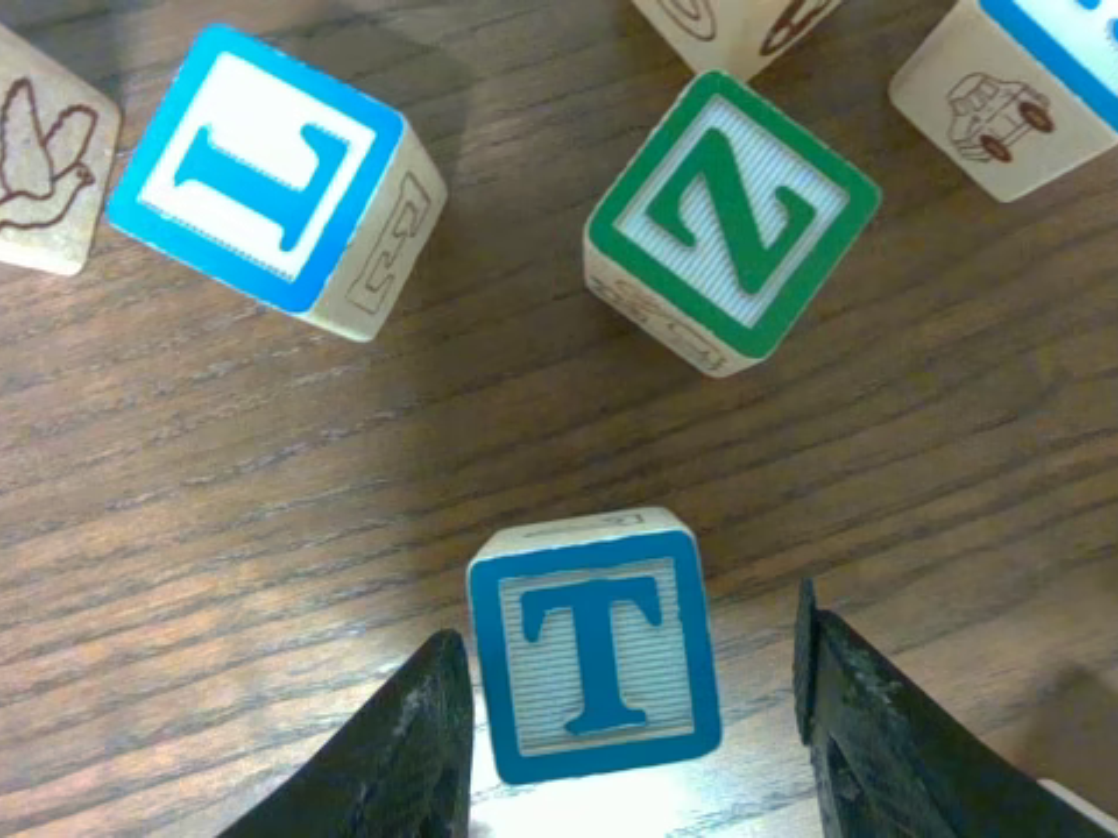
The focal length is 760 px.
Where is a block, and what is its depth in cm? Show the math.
Location: (282, 187)
Edges: (233, 288), (339, 83)
Apparent size = √((339 − 233)² + (288 − 83)²) = 231 px
True size ≈ 3.0 cm
Depth = focal length × true size ÷ apparent size = 760 × 3.0 ÷ 231 = 9.9 cm
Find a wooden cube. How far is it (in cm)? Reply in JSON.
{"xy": [3, 131], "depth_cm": 10.3}
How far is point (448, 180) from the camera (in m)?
0.128
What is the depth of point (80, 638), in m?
0.123
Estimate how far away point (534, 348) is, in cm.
12.8
